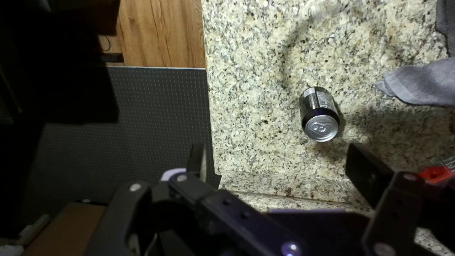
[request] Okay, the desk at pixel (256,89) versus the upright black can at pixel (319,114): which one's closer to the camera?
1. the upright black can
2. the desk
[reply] 1
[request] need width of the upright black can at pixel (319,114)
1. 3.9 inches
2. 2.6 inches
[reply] 2
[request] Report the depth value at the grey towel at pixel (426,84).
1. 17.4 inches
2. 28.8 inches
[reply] 1
